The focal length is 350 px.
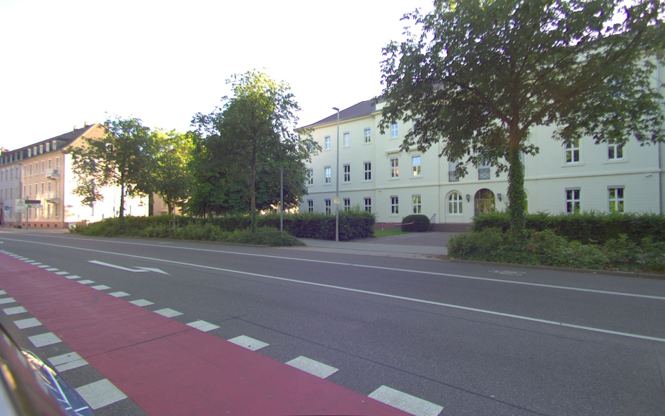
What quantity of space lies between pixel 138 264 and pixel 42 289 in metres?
3.73

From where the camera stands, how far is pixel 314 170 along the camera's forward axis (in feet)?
150

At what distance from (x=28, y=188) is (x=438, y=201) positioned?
66674 mm

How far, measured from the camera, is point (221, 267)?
33.7 ft

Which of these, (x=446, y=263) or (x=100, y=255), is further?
(x=100, y=255)

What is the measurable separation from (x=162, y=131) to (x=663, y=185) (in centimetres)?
5217

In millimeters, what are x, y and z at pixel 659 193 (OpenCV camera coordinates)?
(22994, -906, 23931)

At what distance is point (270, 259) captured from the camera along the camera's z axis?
12542 mm

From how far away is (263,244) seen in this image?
1865 cm

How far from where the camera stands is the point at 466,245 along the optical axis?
40.4 feet

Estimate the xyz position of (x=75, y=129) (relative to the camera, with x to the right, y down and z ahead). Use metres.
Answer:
(-45.19, -13.49, 62.05)

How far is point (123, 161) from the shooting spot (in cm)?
3300

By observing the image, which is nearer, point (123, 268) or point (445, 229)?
point (123, 268)

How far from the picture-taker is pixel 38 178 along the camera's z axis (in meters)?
56.7

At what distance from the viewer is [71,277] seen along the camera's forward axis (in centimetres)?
850

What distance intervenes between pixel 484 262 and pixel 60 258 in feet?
49.6

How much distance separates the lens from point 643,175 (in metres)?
24.5

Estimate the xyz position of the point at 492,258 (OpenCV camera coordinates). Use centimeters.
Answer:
(554, 168, 1157)

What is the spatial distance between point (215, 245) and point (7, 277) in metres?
12.0

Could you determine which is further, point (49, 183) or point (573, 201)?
point (49, 183)

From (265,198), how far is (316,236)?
443 inches

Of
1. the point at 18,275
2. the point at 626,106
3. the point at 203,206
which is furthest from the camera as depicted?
the point at 203,206

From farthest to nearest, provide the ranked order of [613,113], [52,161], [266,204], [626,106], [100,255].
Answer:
[52,161]
[266,204]
[100,255]
[613,113]
[626,106]
